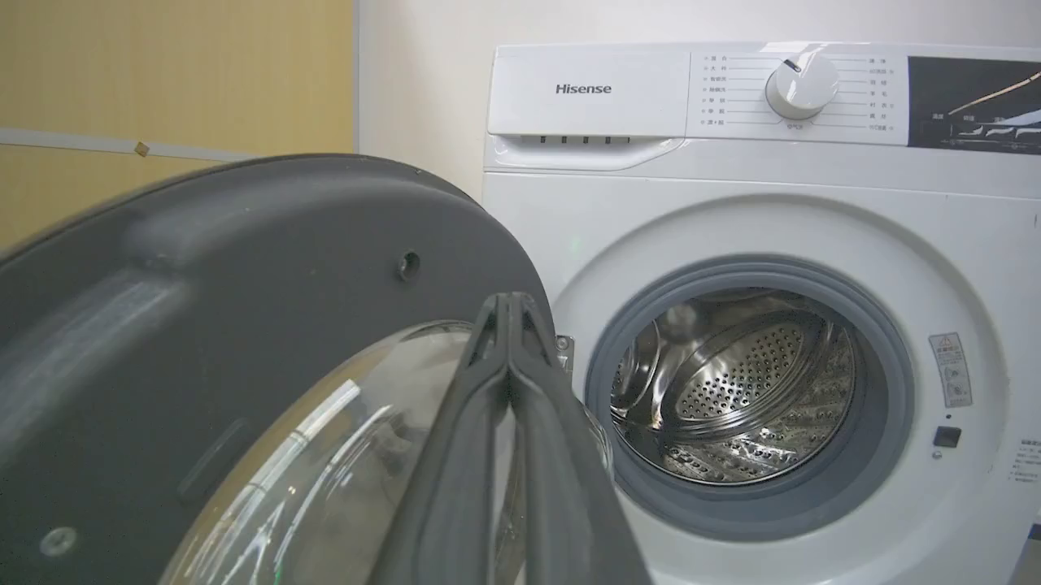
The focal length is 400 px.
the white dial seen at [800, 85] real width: 6.4 cm
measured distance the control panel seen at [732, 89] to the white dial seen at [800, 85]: 5.8 cm
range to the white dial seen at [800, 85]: 35.3 cm
